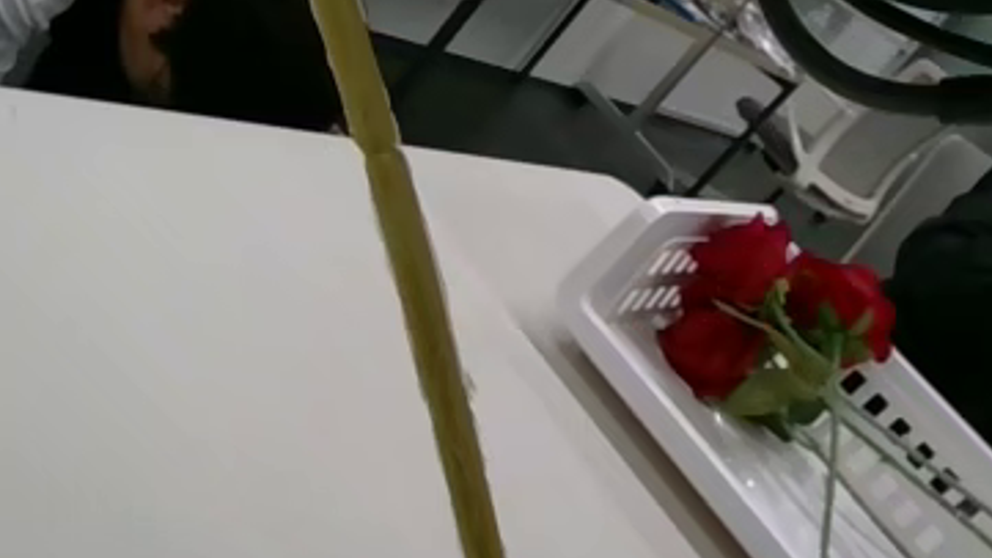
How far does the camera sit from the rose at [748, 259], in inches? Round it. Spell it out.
thirty-one inches
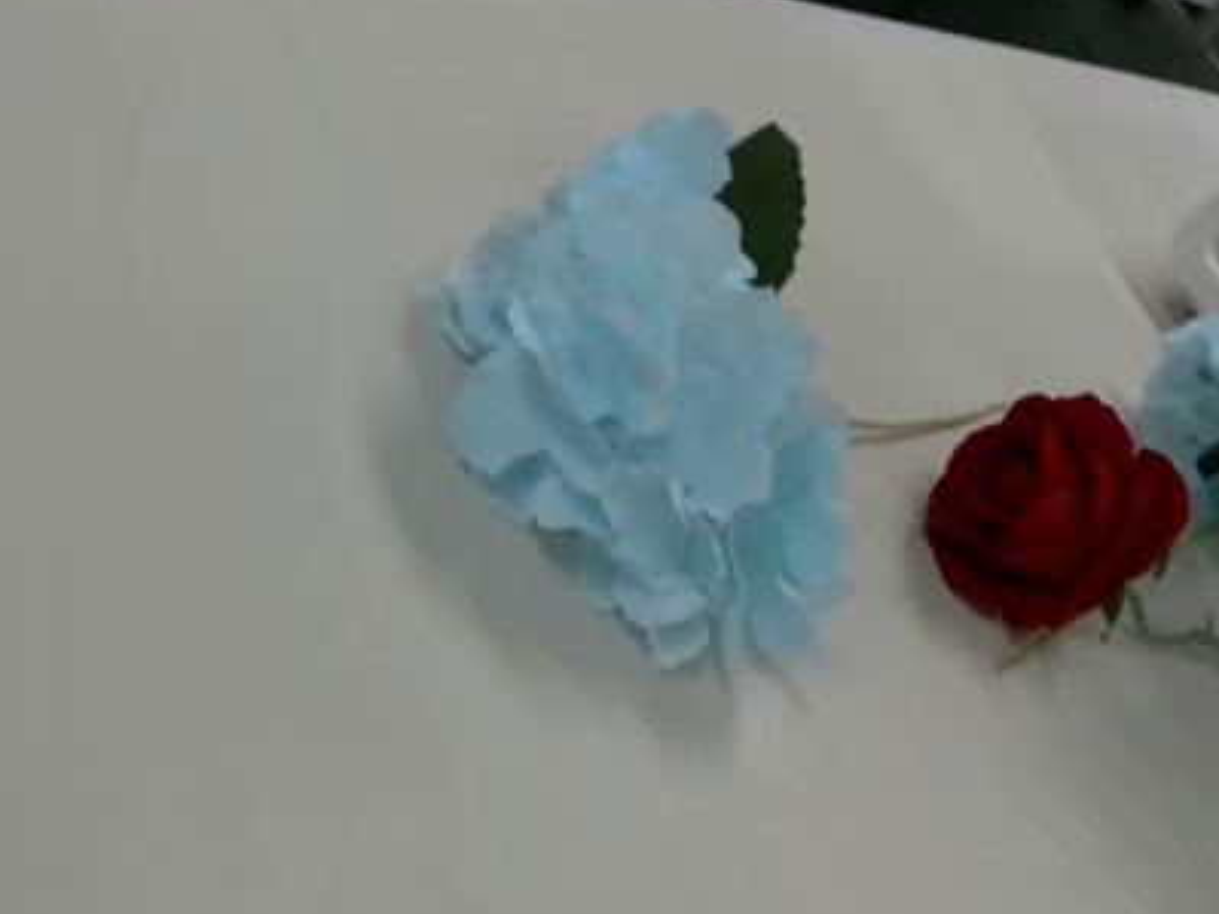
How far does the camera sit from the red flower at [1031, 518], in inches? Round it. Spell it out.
sixteen inches
